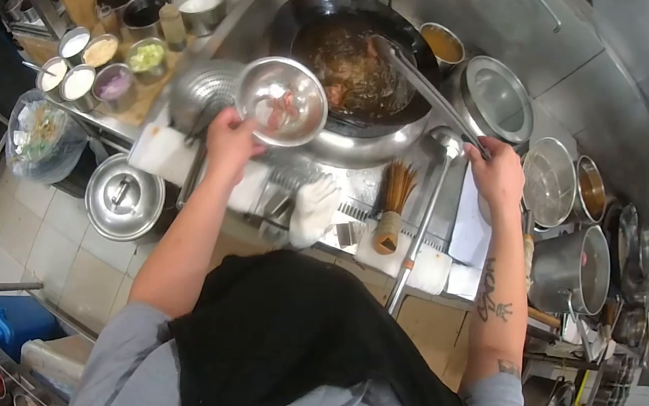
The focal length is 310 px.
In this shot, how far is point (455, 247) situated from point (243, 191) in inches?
24.57

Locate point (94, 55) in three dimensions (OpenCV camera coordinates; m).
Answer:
(-0.631, -0.413, 0.624)

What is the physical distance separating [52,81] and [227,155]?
2.235 ft

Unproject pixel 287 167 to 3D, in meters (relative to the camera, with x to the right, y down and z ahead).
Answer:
(-0.095, -0.092, 0.806)

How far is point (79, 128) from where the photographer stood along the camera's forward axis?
0.858 meters

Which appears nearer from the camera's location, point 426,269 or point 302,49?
point 302,49

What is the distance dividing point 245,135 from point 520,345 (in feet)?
1.702

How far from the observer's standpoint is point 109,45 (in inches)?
25.13

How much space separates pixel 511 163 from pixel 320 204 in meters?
0.391

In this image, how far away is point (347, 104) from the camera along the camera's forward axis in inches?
27.24

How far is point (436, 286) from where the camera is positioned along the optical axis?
772 mm

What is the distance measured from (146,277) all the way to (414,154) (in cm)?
75.1

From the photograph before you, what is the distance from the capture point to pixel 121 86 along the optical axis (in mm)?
658

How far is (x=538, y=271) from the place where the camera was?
0.865m

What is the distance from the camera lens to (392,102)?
732mm

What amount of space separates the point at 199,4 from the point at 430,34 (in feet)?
2.443

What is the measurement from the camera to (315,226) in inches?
26.56

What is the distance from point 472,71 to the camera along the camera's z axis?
2.769 feet

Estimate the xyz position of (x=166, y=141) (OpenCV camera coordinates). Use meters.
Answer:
(-0.364, -0.144, 0.650)
